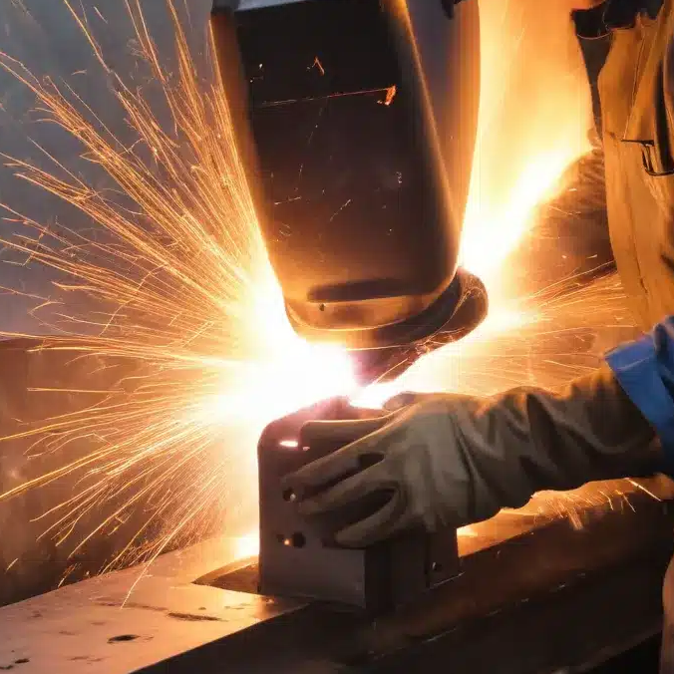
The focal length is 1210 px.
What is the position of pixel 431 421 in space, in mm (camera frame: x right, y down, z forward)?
(103, 92, 1326)

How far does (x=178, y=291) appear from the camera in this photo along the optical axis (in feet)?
7.31

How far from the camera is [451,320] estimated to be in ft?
4.93

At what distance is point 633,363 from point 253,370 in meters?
0.83

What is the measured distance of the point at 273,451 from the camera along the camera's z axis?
55.5 inches

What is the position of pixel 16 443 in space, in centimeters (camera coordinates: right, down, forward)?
(-50, 17, 189)

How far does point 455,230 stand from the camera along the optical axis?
1.37 metres

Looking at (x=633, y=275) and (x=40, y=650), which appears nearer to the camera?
(x=40, y=650)

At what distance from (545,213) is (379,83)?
1071mm

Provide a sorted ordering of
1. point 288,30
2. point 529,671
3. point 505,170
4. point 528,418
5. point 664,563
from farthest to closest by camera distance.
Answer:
1. point 505,170
2. point 664,563
3. point 529,671
4. point 528,418
5. point 288,30

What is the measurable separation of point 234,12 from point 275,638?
66cm

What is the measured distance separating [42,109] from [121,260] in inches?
11.7

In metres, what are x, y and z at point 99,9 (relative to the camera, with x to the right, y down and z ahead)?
(-0.44, -0.60, 2.20)

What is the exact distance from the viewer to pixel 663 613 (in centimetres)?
186

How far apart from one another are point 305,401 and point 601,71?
0.66 metres

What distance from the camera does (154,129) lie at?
2215mm

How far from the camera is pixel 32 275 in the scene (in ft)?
6.60

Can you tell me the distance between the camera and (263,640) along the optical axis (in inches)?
51.3

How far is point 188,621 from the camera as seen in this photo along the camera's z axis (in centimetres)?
132

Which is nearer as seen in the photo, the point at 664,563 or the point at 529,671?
the point at 529,671

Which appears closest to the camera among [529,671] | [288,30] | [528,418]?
[288,30]

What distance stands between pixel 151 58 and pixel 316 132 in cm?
114

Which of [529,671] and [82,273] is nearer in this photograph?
[529,671]
